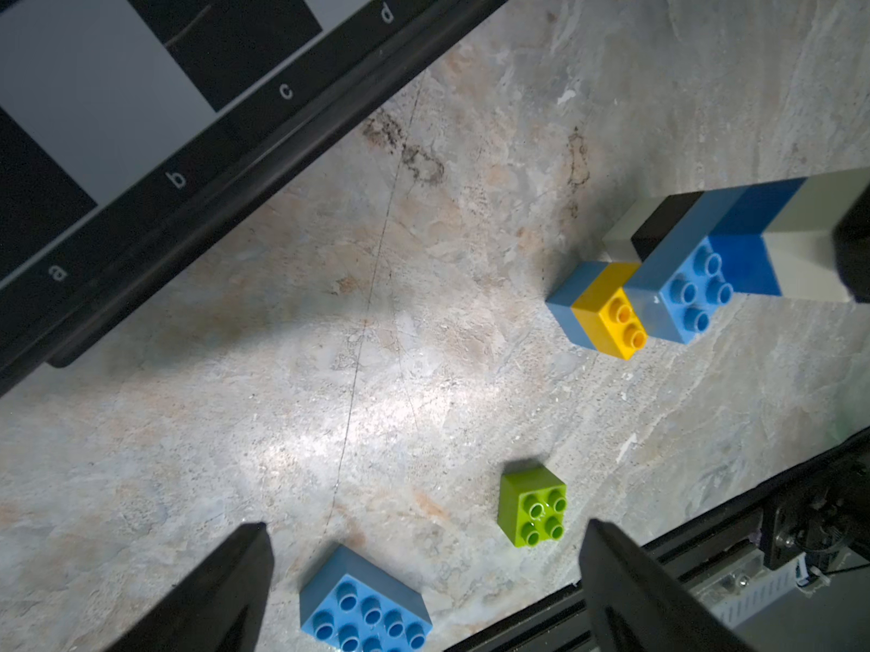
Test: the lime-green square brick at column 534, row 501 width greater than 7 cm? nope
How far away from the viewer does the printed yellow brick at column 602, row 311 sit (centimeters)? 16.9
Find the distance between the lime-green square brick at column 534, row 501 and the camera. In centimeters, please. 19.8
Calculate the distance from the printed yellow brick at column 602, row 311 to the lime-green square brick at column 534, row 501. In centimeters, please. 10.2
